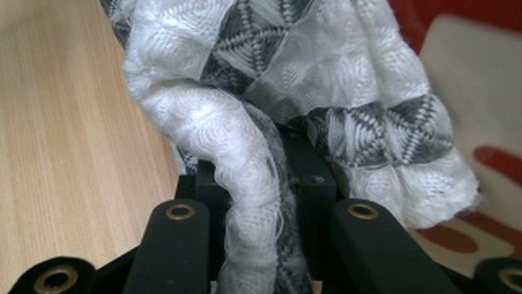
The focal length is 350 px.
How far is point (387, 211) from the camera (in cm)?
7.2
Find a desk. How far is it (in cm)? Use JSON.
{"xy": [57, 130], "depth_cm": 20.1}
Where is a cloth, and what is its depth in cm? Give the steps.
Pixel: (285, 65)
Opposite edges: (180, 150), (418, 59)
Size in pixels = sqrt((418 - 180)^2 + (150 - 59)^2) = 255 px
True size ≈ 5.8 cm
Depth = focal length * true size / size in pixels = 350 * 5.8 / 255 = 8.0 cm
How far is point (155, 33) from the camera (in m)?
0.075
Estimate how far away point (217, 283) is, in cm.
7.5
